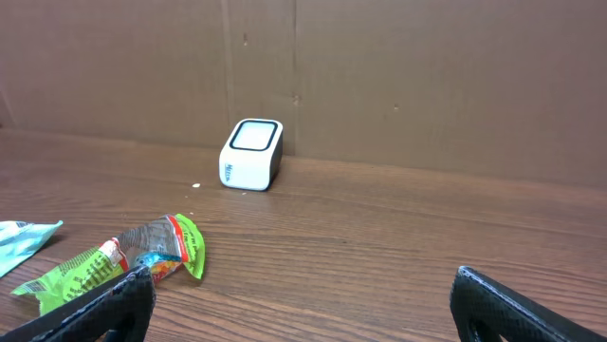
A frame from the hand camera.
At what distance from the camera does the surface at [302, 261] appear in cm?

37.0 cm

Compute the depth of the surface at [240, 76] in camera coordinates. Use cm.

62.5 cm

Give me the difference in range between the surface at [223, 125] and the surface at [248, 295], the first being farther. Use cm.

35.7 cm

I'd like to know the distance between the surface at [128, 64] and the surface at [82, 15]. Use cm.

13.3 cm

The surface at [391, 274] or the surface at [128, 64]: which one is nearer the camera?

the surface at [391, 274]

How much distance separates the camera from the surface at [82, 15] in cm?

65.1 cm

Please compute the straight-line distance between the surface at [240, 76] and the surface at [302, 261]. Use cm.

41.3 cm

